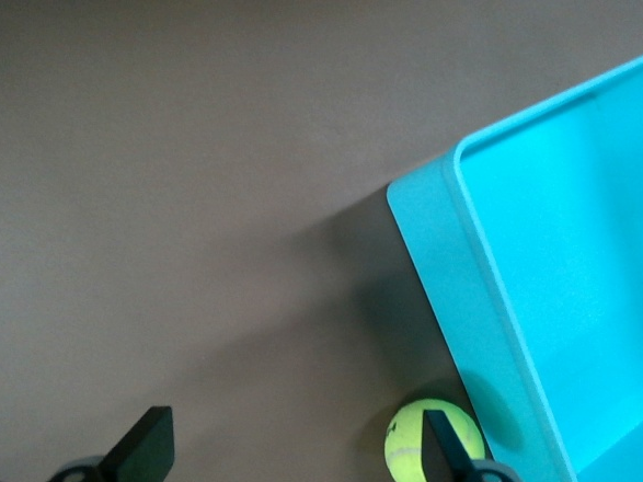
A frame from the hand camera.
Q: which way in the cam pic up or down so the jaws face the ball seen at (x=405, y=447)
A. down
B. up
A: A. down
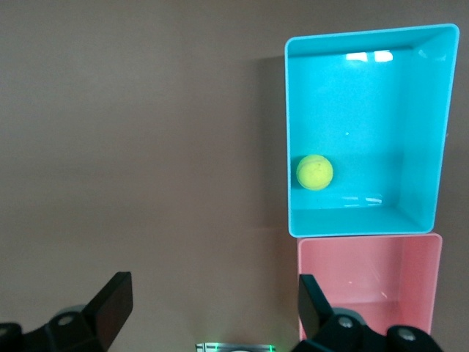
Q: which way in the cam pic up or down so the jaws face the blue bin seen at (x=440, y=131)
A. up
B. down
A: A. up
